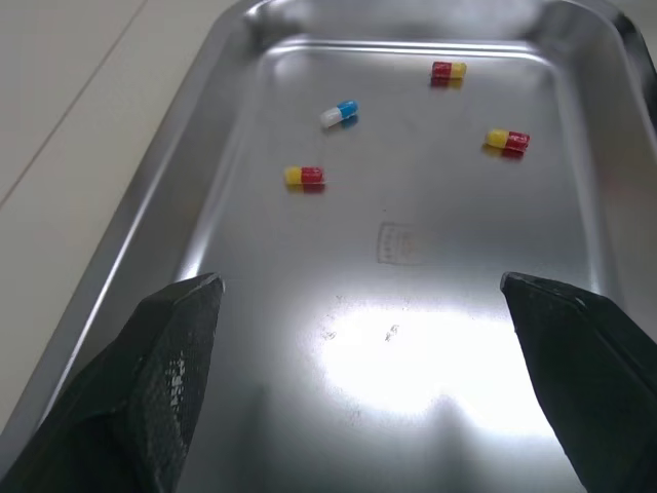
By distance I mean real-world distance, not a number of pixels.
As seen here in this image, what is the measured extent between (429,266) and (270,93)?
132mm

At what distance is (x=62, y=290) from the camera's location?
168 mm

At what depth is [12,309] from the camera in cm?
16.5

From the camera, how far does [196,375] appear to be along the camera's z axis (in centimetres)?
8.0

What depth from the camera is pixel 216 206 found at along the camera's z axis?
185 millimetres

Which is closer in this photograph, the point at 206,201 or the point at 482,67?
the point at 206,201

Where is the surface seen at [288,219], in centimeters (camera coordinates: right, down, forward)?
(-1.9, -1.2, 18.1)

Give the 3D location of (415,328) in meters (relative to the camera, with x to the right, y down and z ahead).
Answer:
(0.030, 0.030, 0.150)

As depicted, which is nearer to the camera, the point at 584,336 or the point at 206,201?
the point at 584,336

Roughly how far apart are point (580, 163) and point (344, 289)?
0.120m

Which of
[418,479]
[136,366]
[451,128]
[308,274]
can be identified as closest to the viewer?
[136,366]

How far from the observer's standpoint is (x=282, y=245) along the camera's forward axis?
0.570 feet

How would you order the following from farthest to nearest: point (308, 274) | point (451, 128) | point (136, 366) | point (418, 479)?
1. point (451, 128)
2. point (308, 274)
3. point (418, 479)
4. point (136, 366)

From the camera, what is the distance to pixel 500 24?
0.214 metres

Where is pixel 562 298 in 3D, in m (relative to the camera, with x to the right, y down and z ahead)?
(0.044, 0.010, 0.078)

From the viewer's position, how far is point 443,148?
196 millimetres

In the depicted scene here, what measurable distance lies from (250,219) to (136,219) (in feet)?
0.159

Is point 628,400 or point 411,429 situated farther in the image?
point 411,429

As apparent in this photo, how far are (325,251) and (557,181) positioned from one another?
4.25 inches

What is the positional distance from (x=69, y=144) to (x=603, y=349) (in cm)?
25.2

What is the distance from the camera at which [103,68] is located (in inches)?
9.92

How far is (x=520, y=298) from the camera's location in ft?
0.309

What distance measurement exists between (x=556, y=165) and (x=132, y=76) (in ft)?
0.795
